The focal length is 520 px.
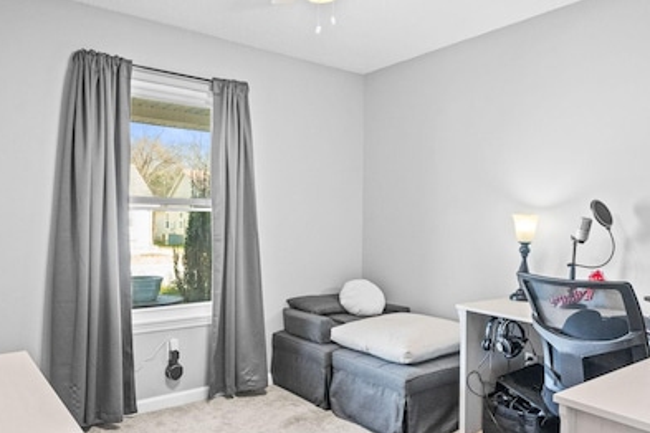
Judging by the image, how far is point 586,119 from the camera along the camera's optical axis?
2.98 m

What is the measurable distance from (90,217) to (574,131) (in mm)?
2860

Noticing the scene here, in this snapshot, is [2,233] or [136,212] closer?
[2,233]

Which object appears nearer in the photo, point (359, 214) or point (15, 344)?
point (15, 344)

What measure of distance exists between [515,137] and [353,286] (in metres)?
1.58

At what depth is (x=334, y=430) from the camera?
3.03 m

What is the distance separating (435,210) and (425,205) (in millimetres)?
100

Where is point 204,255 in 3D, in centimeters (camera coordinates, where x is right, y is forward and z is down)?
(-88, 373, 28)

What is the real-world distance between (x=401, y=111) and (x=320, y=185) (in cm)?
87

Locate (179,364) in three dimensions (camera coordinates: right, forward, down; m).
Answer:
(-0.98, 3.44, 0.99)

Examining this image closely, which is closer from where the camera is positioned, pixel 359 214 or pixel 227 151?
pixel 227 151

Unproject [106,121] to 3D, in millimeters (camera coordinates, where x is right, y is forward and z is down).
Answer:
(-1301, 3062, -564)

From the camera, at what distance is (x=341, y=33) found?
3.49m

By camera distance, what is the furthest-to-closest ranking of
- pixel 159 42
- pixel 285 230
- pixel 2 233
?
pixel 285 230, pixel 159 42, pixel 2 233

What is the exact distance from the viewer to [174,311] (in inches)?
138

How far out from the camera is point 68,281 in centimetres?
292

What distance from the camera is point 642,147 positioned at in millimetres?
2740

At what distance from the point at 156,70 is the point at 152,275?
1.36 meters

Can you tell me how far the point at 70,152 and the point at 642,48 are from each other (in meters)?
3.18

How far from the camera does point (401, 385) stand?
283 cm

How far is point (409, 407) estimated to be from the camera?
2.82 meters

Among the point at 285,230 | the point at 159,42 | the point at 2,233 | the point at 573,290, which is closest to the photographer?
the point at 573,290

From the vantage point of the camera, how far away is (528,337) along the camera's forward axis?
3.07 m
